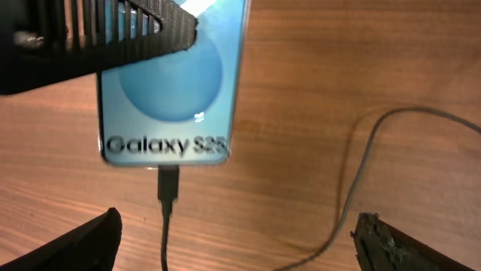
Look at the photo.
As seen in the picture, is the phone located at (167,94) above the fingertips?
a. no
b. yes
b
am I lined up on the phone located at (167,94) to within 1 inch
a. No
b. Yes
a
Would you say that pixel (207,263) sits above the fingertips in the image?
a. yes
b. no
b
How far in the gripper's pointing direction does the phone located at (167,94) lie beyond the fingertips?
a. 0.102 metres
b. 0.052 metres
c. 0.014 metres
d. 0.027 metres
b
